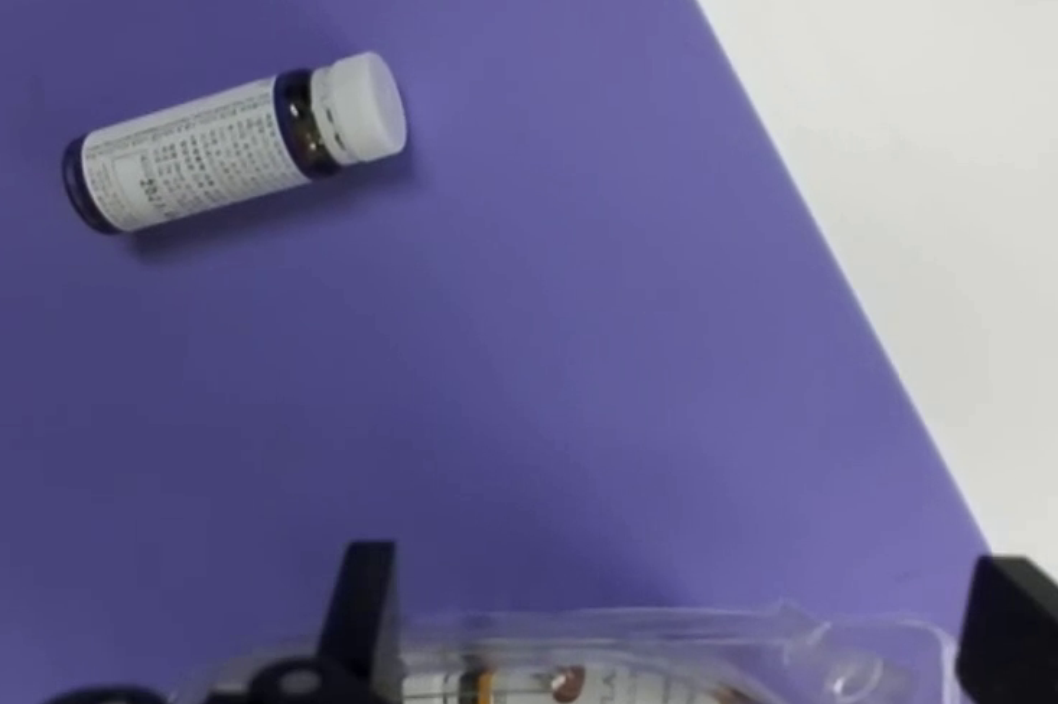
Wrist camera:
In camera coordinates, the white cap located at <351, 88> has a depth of 22.8 cm.
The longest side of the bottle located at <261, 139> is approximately 8.1 cm.
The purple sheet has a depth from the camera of 25.3 cm.
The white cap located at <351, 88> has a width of 1.9 cm.
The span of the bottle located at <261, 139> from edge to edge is 2.3 cm.
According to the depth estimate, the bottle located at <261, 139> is 23.3 cm from the camera.
